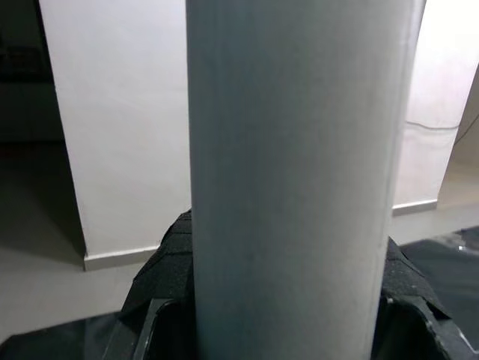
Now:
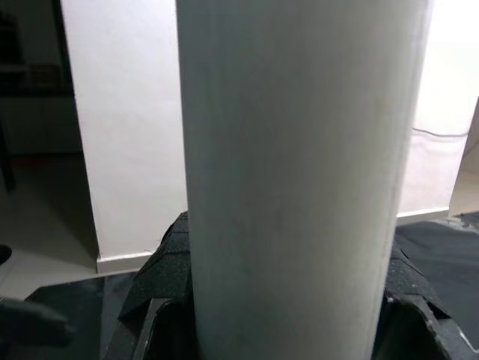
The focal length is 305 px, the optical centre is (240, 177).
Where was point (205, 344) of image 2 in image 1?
on the gripper
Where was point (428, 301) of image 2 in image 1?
on the gripper
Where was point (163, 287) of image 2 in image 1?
on the gripper
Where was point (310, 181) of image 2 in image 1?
out of view
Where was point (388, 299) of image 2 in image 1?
on the gripper
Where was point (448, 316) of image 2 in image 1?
on the gripper
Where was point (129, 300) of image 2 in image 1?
on the gripper
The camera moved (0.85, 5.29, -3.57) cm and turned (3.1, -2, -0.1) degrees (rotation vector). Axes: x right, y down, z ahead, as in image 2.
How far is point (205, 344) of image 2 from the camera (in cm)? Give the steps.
Same point in image 1: it moves with the camera, so can't triangulate
Depth ~ 6.2 cm
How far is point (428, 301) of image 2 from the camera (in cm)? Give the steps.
Same point in image 1: it moves with the camera, so can't triangulate
Depth ~ 6.0 cm
